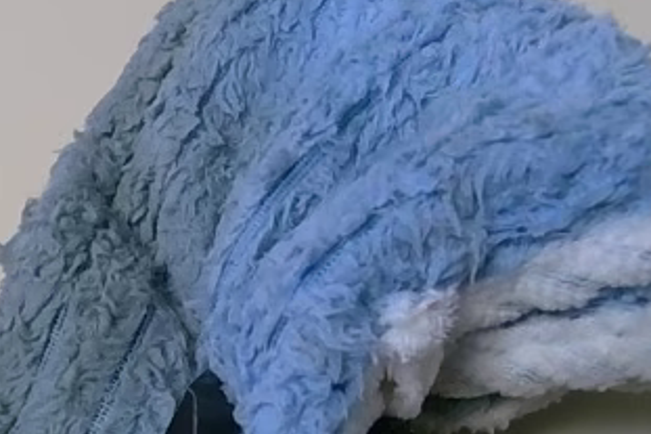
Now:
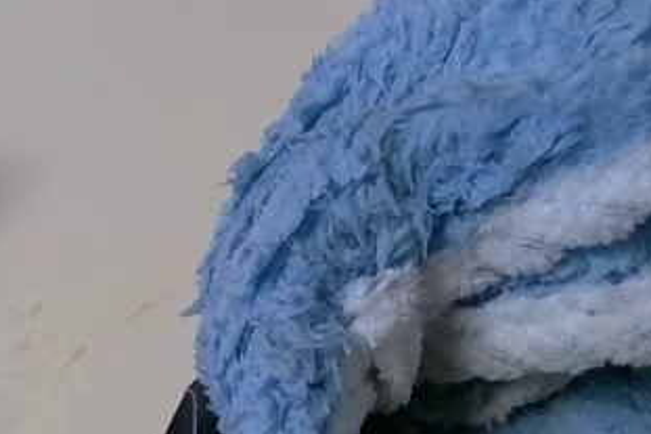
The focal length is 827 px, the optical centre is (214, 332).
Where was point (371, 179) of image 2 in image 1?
moved
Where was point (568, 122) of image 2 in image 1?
moved
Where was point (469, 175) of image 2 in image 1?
moved
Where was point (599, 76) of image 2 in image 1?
moved
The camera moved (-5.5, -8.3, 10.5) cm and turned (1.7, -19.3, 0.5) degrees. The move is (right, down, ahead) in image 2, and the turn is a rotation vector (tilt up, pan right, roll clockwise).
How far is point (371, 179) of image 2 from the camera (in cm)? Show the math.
In image 1: it moved, so can't triangulate
Depth ≈ 9.1 cm
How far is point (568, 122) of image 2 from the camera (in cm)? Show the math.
In image 1: it moved, so can't triangulate
Depth ≈ 8.7 cm
